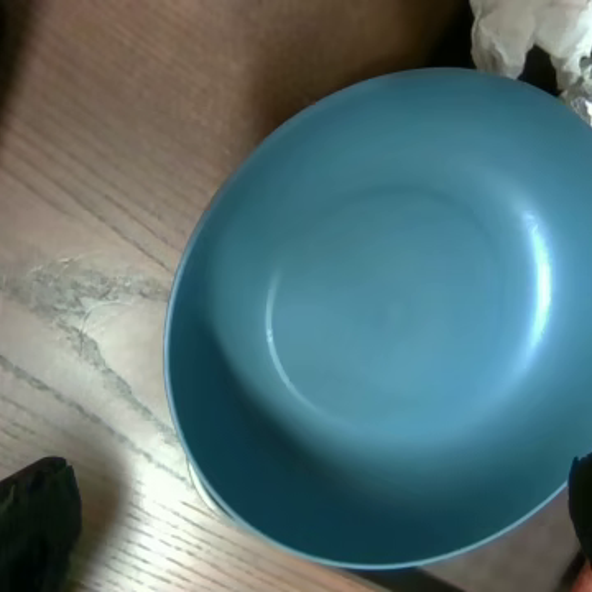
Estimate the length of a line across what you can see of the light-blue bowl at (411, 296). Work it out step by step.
Actual span ≈ 19.8 cm
Opposite edges: (233, 517), (581, 122)
Apparent span = √((581 − 233)² + (517 − 122)²) = 526 px
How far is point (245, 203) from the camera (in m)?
0.202
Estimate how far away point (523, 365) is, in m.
0.266
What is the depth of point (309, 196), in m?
0.221
